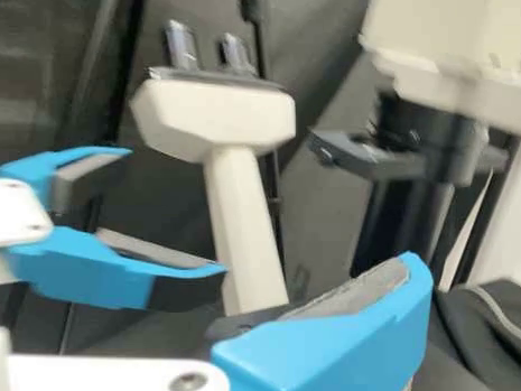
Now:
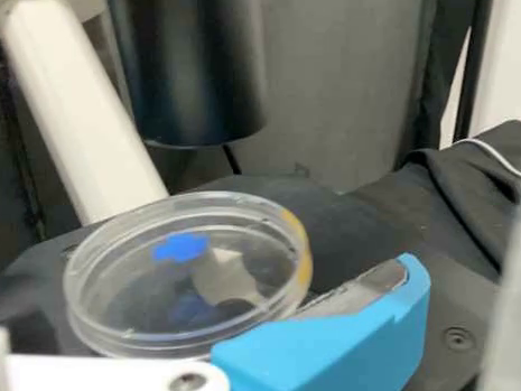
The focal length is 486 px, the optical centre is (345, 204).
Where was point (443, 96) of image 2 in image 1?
[450, 239]
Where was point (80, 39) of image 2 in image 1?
[257, 179]
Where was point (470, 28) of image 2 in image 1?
[483, 192]
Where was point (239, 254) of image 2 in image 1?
hidden
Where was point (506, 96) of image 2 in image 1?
[505, 255]
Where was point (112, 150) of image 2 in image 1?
[265, 260]
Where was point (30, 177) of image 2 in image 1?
hidden
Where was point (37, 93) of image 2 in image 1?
[225, 211]
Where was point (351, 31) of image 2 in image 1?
hidden
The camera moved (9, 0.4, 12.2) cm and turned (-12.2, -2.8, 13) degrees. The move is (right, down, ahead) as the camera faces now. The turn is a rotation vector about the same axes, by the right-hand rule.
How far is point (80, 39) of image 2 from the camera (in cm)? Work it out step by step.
Match in image 1: (257, 179)
Lens distortion: small
Corrected for the turn = (257, 179) rotated by (12.2, 2.8, -13) degrees = (264, 93)
Parallax in x = 264 - 80 = 184 px
Pixels from centre = 264 - 345 = -81 px
Depth = (focal length * move right - pixels from centre * move ahead) / parallax = (486 * 9 - (-81) * 12.2) / 184 = (4374 - (-988.2)) / 184 = 5362.2 / 184 = 29.1 cm
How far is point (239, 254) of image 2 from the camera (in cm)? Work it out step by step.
Match in image 1: hidden, so can't triangulate
Depth by eye: about 21.7 cm
